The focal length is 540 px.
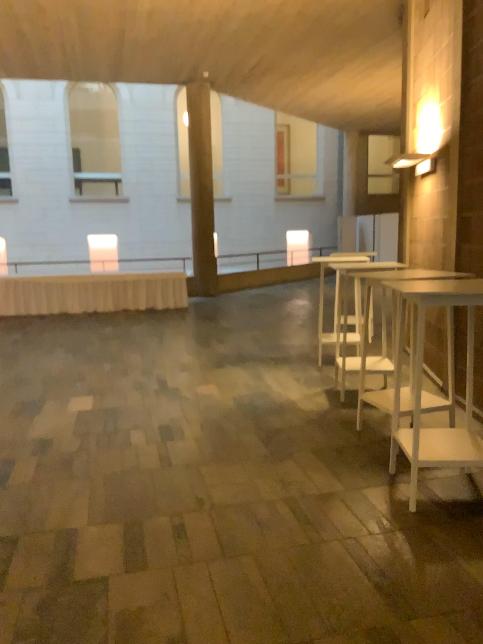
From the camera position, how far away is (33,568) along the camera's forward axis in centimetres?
244

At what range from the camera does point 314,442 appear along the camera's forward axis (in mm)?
3795

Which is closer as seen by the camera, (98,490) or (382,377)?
(98,490)

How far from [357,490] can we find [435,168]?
2.91m

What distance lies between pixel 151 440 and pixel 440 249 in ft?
9.52

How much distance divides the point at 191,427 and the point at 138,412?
0.58 meters

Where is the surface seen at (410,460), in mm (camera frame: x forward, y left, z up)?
(2934, -919, -788)

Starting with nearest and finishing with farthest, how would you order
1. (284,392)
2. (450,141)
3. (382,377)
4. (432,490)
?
(432,490) < (382,377) < (450,141) < (284,392)

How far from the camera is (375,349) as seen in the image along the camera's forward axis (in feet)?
13.2

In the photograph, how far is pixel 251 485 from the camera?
3.18 metres

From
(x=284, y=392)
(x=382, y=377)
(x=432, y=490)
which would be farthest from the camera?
(x=284, y=392)

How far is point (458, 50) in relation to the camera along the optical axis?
4.26 meters

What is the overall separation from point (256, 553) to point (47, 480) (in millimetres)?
1470

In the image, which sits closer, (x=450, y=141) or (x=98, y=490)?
(x=98, y=490)

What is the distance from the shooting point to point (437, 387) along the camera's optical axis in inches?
150

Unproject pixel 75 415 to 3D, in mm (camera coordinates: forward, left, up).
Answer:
(4422, 1347, -818)

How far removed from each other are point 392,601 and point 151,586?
1000 millimetres

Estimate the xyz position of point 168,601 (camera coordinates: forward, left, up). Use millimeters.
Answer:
(2211, 294, -1169)

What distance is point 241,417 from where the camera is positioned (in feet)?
14.3

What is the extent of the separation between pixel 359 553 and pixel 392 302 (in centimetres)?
147

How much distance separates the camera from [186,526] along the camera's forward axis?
275cm

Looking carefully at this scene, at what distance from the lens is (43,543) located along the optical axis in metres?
2.64
